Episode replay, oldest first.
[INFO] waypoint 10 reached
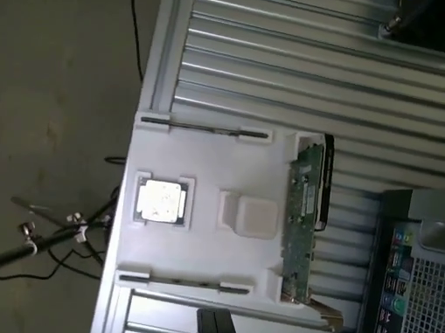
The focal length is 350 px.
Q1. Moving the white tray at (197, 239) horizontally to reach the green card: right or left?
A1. Right

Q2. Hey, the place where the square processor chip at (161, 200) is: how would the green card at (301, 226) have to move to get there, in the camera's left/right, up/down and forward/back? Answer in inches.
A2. Left 5.4 inches, up 0.9 inches, forward 1.4 inches

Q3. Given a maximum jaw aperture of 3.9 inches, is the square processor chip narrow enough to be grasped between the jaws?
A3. Yes

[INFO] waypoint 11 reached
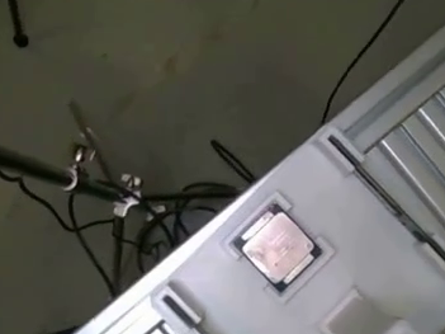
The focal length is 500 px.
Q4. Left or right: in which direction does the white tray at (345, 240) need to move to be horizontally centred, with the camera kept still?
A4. Left

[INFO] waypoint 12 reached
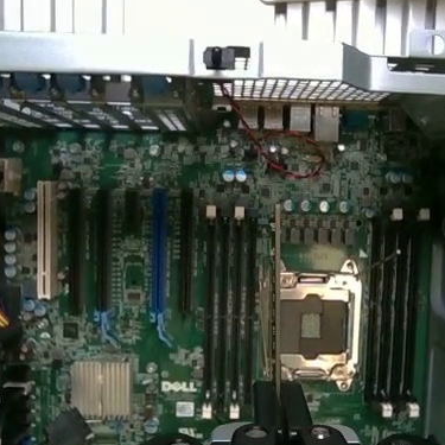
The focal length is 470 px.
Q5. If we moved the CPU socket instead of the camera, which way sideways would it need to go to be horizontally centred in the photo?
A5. Left

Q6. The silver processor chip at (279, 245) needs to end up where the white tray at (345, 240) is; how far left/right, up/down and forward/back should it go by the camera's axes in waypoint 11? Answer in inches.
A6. Right 2.0 inches, up 0.1 inches, forward 0.6 inches

